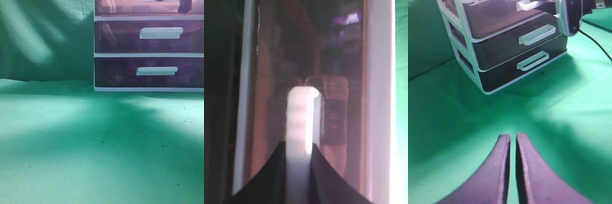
### Am I right that the point at [306, 153] is closer to the camera than the point at [339, 197], or not?
[A] Yes [B] No
B

### What distance separates the point at [308, 190] from the camera?
[A] 0.095 meters [B] 0.356 meters [C] 0.689 meters [D] 0.184 meters
A

### Taking 0.06 meters as the threshold, is the point at [330, 177] beyond it from the camera?
[A] Yes [B] No
A

